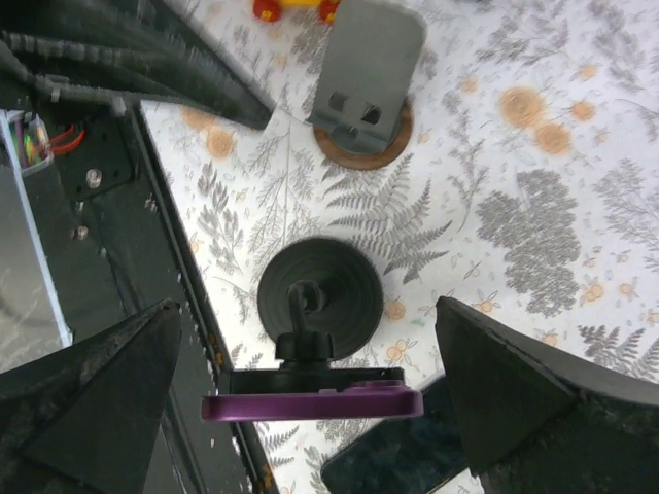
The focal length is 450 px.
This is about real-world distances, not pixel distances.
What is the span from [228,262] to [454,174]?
22.5 cm

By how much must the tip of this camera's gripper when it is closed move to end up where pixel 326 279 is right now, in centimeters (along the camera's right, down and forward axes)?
(0.5, 0.9, 24.7)

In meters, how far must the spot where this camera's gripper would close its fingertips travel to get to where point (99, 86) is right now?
0.10

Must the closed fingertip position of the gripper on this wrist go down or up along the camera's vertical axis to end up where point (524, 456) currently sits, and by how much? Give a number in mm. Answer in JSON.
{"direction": "down", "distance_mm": 22}

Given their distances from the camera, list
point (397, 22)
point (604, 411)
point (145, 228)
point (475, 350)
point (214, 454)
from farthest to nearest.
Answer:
1. point (145, 228)
2. point (214, 454)
3. point (397, 22)
4. point (475, 350)
5. point (604, 411)

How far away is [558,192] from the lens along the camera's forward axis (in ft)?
1.34

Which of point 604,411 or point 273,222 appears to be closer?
point 604,411

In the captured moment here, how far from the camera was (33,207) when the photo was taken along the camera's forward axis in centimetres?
42.6

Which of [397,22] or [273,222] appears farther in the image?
[273,222]

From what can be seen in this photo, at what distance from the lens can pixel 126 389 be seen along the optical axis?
0.10 metres

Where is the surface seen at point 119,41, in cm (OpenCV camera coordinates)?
(-6.1, -6.0, 12.7)

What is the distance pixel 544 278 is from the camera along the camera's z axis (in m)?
0.40

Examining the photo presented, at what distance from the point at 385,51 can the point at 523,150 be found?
0.567 ft

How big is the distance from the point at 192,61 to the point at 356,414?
0.378ft

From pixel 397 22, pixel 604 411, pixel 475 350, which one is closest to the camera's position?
pixel 604 411

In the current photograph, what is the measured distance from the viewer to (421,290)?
40.4 centimetres

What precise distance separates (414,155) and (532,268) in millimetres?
146

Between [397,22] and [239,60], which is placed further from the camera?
[239,60]

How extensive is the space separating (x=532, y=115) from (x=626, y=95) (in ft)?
0.28

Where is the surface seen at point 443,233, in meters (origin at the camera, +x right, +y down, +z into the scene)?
(0.103, -0.012, 0.409)

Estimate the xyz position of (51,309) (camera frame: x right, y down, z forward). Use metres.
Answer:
(-0.267, 0.060, 0.413)

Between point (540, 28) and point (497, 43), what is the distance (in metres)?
0.04

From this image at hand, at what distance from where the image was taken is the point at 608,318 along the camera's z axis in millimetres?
394

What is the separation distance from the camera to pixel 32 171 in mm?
432

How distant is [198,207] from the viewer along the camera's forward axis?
42.2 centimetres

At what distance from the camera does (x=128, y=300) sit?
412mm

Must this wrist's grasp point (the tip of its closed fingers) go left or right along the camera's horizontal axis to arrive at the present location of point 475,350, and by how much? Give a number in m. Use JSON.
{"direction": "right", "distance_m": 0.045}
